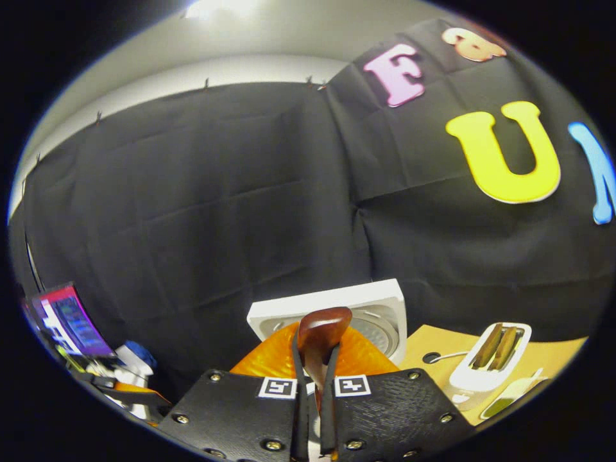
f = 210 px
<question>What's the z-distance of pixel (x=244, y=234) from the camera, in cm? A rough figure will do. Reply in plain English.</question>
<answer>Seen from the camera, pixel (x=244, y=234) lies at a depth of 75 cm.</answer>
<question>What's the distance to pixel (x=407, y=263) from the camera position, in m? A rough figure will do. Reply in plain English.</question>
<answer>From where the picture was taken, pixel (x=407, y=263) is about 0.64 m away.</answer>
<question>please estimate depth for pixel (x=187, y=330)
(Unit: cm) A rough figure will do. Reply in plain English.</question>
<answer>In camera coordinates, pixel (x=187, y=330) has a depth of 63 cm.</answer>
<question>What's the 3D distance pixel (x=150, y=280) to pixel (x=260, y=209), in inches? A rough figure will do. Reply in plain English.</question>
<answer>The actual distance between pixel (x=150, y=280) and pixel (x=260, y=209) is close to 21 in.</answer>
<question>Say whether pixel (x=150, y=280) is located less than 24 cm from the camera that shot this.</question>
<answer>no</answer>
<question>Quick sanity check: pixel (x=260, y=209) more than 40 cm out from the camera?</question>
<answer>yes</answer>
